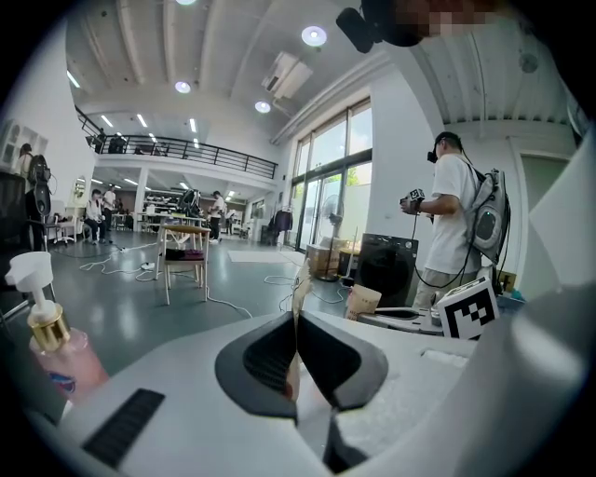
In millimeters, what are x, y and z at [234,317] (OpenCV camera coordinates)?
(-515, 635, 1025)

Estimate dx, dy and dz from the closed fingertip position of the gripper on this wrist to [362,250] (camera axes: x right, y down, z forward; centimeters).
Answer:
(70.9, 5.5, 134.4)

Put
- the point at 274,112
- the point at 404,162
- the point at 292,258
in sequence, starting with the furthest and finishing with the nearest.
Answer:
1. the point at 274,112
2. the point at 292,258
3. the point at 404,162

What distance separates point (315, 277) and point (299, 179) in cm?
355.3

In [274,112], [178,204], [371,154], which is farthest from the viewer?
[274,112]

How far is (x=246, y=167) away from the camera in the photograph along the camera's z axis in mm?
4977

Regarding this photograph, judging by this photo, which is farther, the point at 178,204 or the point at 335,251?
the point at 335,251

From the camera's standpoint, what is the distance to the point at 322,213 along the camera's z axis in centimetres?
367.6

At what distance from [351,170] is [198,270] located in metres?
3.504

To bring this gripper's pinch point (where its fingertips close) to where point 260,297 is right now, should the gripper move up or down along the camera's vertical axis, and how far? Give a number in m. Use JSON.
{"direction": "down", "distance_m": 0.572}

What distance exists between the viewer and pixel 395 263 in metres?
1.257

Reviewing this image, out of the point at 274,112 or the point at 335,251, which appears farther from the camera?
the point at 274,112

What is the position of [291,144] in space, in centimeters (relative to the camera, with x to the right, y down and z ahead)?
(-22.4, -366.3, 481.5)

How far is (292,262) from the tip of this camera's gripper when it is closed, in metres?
3.078

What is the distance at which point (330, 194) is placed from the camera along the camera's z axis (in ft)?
11.708

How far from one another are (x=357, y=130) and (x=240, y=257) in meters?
4.066

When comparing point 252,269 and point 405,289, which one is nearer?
point 405,289

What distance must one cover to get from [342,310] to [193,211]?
7.067ft

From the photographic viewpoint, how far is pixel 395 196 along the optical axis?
6.215 ft

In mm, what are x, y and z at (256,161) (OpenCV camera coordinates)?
(-1632, -3191, 5183)

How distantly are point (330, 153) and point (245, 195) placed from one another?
14.210ft

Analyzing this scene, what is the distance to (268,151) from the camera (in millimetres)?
5336

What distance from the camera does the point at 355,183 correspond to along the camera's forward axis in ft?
9.635

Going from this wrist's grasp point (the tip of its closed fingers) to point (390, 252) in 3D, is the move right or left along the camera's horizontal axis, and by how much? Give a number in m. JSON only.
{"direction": "right", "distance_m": 0.953}

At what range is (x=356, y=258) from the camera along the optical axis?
2.210 meters

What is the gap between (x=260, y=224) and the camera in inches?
221.14

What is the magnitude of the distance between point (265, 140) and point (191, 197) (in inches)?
202.31
